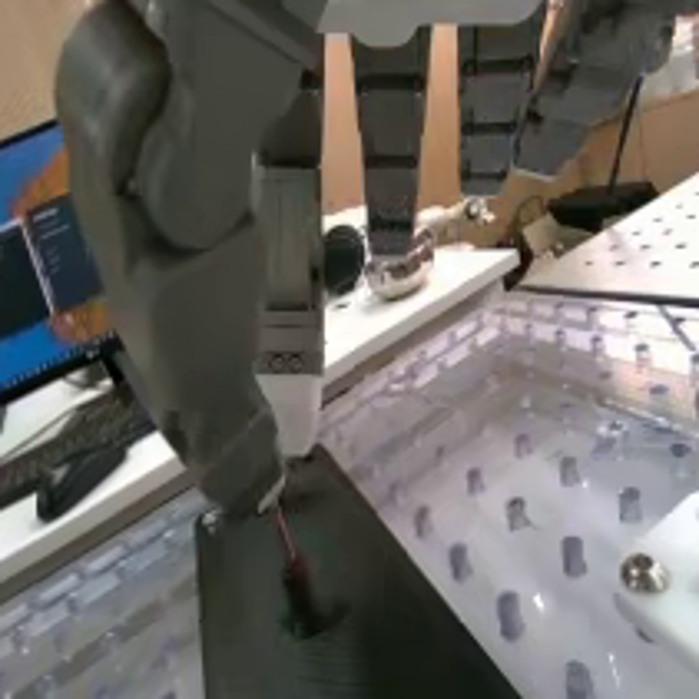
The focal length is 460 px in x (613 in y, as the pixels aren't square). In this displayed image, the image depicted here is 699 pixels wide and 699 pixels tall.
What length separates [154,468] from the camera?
1.765 ft

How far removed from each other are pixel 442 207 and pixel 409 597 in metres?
2.98

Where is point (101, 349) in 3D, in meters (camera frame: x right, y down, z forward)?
(-0.458, 0.000, 0.844)

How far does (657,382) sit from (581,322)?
0.07 meters

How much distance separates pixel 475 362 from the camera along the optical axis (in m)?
0.27

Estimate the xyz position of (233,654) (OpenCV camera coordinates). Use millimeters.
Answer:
(-36, 72, 143)

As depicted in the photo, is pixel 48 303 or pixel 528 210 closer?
pixel 48 303

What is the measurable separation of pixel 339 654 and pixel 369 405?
0.16 metres

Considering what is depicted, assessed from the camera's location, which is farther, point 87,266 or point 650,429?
point 87,266

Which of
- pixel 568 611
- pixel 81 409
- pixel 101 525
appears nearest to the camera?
pixel 568 611

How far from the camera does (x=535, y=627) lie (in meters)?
0.12

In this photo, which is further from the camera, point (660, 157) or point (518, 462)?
point (660, 157)

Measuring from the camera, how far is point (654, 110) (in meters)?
2.41

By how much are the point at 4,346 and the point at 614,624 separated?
0.98 meters

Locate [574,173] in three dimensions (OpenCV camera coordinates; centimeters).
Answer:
(150.1, -88.2, 297.8)

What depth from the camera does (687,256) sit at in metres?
0.27

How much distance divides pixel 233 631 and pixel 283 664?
27 mm

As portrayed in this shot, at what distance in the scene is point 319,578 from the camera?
0.512 ft

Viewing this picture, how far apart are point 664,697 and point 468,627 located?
48mm

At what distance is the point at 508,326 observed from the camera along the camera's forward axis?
29.4cm

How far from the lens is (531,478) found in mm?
169

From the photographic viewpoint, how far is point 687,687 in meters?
0.10

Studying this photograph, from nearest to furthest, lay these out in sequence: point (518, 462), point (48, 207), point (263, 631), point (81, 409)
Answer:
point (263, 631) < point (518, 462) < point (48, 207) < point (81, 409)
